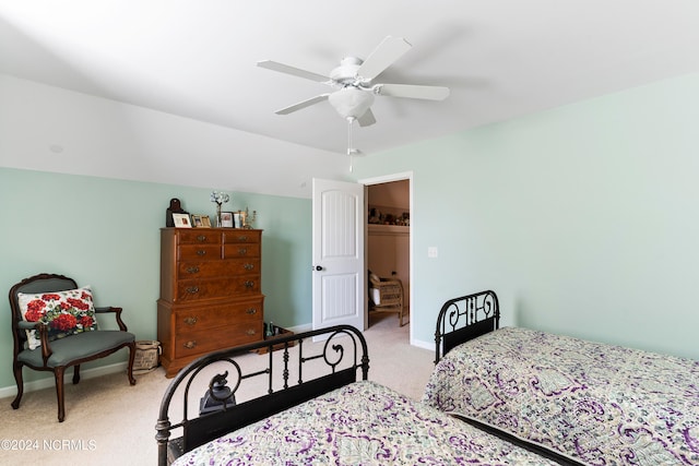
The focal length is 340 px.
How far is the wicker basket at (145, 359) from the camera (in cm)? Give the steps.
Opposite edges: (146, 340), (146, 372)
True span ≈ 31.7 cm
Span in pixels = 372 − 340 = 32 px
Depth = focal length × true span ÷ span in pixels = 340 × 31.7 ÷ 32 = 336.8 cm
